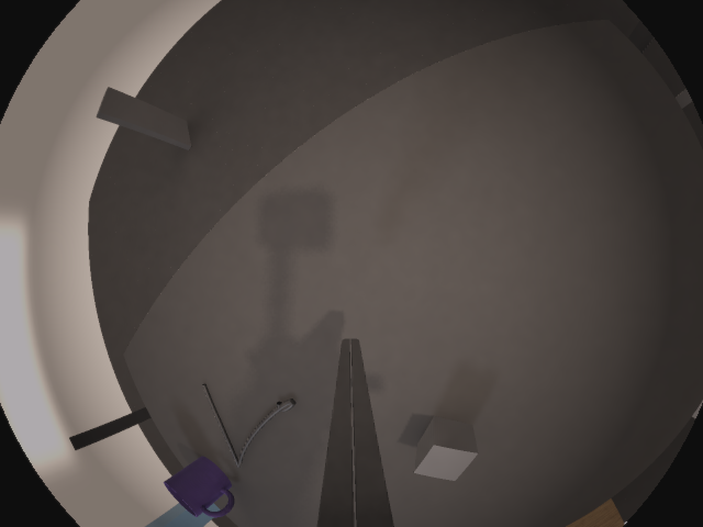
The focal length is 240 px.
Q: Give the 3D distance separating the surface at (591, 176) and the block @ (445, 449).
A: 221 mm
Q: From this vantage point, how far off is the mug @ (207, 479)?
A: 199 mm
Q: Give me the direct distance from the surface at (514, 267) to the mug @ (207, 479).
A: 467 mm
Q: Is the distance from the camera to the surface at (176, 387) smaller than the distance from the camera to the surface at (497, 310)? True or false?
A: false
Q: Of the two, the surface at (381, 370) and the block @ (445, 449), which one is farther back?
A: the surface at (381, 370)
Q: Find the depth of the surface at (516, 415).
A: 122 mm
Q: What's the depth of the surface at (591, 176) in this frame?
A: 102 mm
